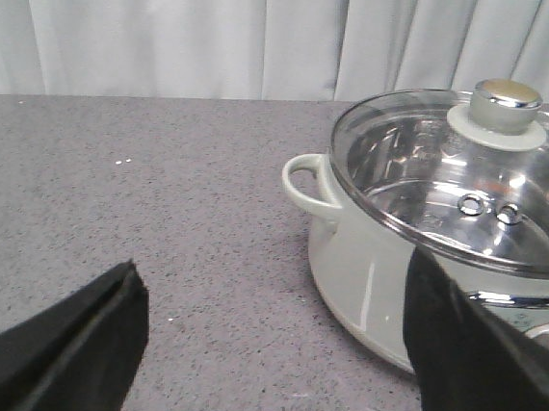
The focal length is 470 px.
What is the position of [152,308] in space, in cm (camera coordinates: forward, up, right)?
(40.4, -8.7, -10.2)

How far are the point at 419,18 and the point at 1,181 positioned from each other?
585 millimetres

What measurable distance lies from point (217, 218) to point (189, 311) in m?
0.125

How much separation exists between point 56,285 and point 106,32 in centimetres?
39.4

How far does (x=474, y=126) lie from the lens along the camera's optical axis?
13.10 inches

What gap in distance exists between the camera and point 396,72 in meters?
0.735

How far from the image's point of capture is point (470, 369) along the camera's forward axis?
8.7cm

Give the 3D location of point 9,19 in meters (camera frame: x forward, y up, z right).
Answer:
(0.636, 0.247, -0.351)

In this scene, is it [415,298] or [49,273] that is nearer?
[415,298]

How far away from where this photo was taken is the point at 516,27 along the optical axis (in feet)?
2.297

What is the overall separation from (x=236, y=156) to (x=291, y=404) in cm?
33.9

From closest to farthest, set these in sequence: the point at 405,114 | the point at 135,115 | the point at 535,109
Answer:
the point at 535,109
the point at 405,114
the point at 135,115

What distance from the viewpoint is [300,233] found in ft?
1.613

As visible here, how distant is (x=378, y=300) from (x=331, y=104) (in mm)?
472

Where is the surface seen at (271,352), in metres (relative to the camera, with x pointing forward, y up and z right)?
(0.375, -0.116, -0.003)

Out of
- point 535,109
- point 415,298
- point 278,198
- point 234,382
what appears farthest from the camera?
point 278,198

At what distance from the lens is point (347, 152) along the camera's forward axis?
371 millimetres

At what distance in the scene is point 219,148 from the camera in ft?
2.028

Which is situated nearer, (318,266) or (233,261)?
(318,266)

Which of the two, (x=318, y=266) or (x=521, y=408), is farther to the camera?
(x=318, y=266)

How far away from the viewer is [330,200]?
34.2 cm

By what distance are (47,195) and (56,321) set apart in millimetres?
485

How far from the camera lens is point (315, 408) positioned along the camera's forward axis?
0.340m
